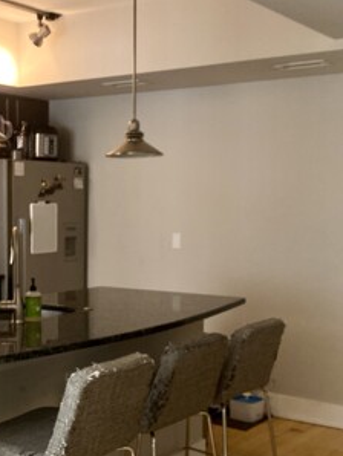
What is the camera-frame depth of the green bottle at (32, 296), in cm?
335.9
